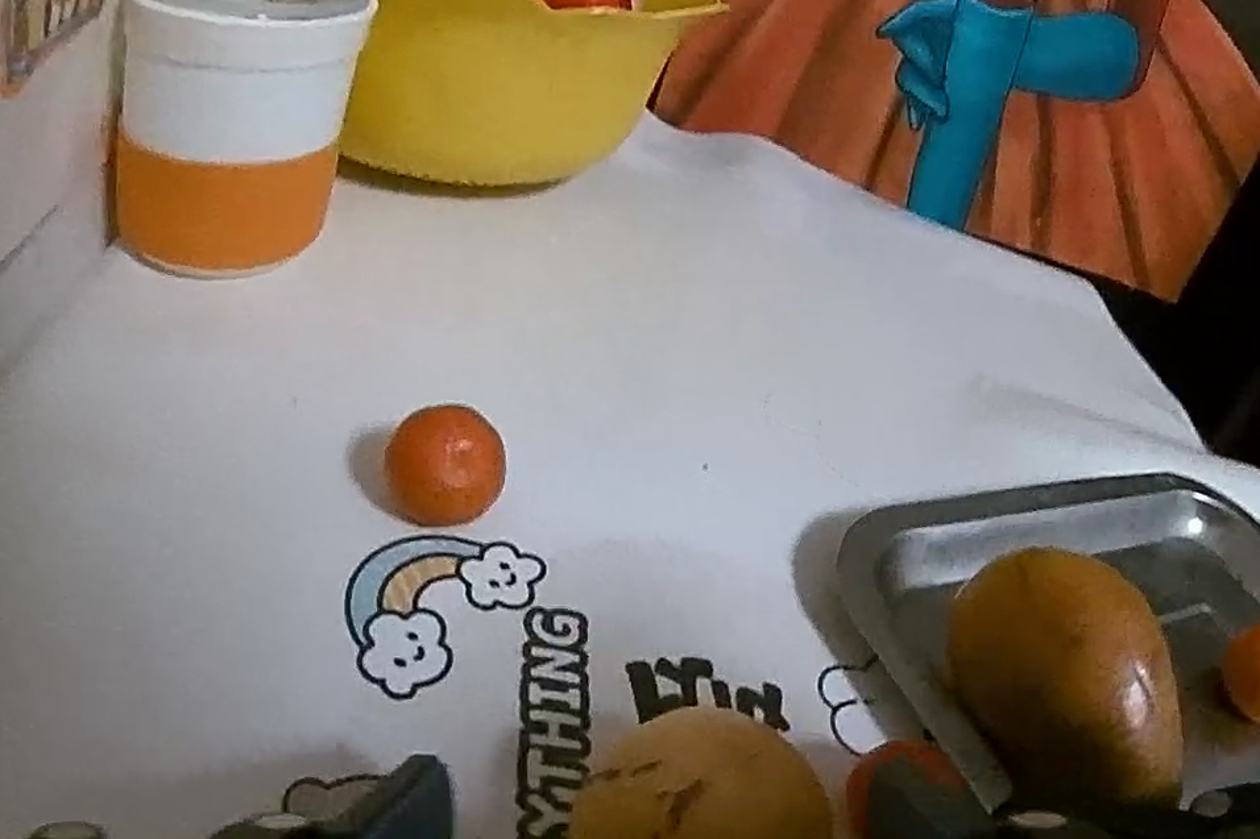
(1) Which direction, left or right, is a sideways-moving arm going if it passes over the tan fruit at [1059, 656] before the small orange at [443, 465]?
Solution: left
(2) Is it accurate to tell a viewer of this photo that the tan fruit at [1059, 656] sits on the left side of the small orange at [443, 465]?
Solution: no
